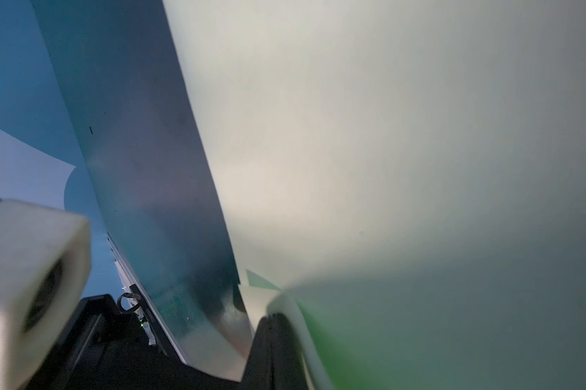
Prompt: If x were measured rightward from the left edge, which of the blurred white block at pixel (x=0, y=292) and the image centre would have the higher x, the object or the centre? Format: JSON
Response: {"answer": "the centre"}

Prompt: If you cut the picture in two and binned the half with the blurred white block at pixel (x=0, y=292), which half, left or right, did you bin? Format: JSON
Response: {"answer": "left"}

